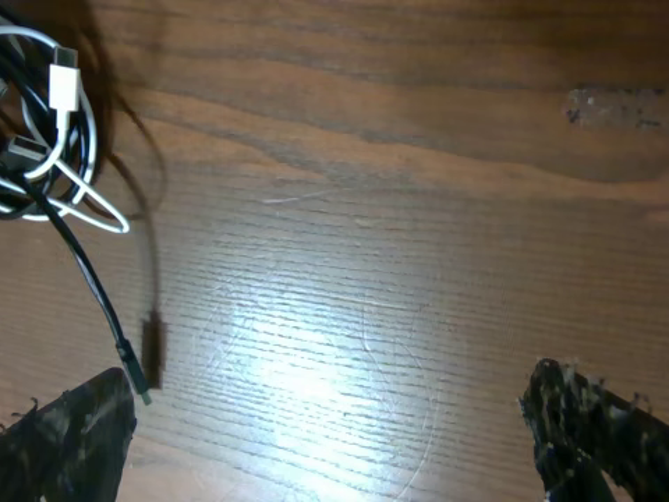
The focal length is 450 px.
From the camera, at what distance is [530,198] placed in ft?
0.660

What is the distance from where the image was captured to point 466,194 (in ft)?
0.674

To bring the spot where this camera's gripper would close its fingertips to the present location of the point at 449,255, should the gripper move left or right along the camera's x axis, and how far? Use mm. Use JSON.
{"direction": "right", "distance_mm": 57}

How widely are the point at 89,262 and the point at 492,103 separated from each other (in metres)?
0.209

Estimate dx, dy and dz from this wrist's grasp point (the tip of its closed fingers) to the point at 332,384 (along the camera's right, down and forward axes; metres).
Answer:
(0.002, 0.036, 0.144)

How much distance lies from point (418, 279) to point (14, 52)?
0.219m

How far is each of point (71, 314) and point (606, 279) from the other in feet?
0.918

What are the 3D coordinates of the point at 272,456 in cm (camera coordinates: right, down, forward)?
(-3.5, 11.7, 25.5)

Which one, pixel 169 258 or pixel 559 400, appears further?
pixel 169 258

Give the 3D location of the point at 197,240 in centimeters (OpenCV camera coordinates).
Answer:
(-7.1, -0.5, 23.3)

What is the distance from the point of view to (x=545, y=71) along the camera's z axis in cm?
18.9

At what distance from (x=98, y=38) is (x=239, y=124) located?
8.3 centimetres

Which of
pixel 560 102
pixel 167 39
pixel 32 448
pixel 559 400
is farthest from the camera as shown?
pixel 167 39

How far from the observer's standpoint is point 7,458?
6.4cm

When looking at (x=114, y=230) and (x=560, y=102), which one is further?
(x=114, y=230)

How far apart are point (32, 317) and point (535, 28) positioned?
0.303 meters

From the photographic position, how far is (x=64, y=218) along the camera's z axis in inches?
9.57

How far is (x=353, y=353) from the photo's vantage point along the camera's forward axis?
9.15 inches

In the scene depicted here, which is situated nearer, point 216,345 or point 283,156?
point 283,156

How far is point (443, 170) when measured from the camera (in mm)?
205

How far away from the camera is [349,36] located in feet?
0.650

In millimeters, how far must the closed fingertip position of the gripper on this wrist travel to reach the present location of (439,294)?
135

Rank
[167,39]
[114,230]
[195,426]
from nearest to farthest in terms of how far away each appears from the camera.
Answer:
[167,39], [114,230], [195,426]

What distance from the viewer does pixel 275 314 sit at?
235mm

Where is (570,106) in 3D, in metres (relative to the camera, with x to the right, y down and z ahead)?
(0.098, -0.060, 0.190)

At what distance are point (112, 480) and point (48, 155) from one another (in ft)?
0.600

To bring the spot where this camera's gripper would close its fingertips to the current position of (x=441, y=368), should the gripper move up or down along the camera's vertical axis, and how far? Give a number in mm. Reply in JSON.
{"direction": "down", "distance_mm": 24}
